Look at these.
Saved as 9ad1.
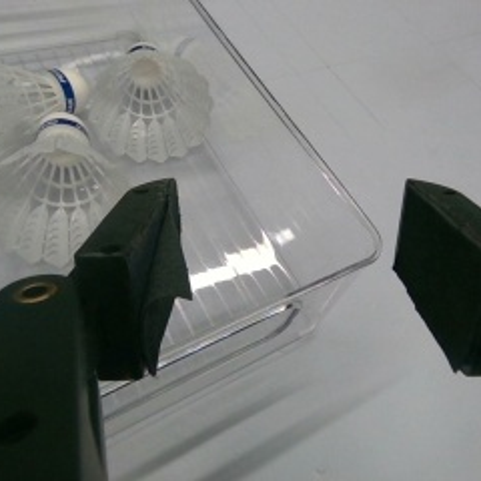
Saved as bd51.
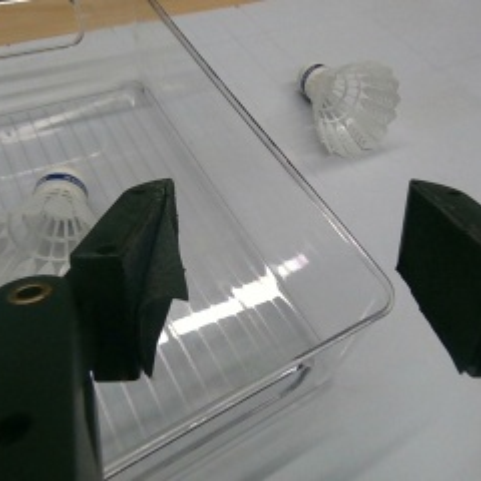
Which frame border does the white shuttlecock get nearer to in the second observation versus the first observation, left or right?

right

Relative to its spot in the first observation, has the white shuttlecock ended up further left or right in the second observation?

right

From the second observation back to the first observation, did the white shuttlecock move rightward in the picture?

no

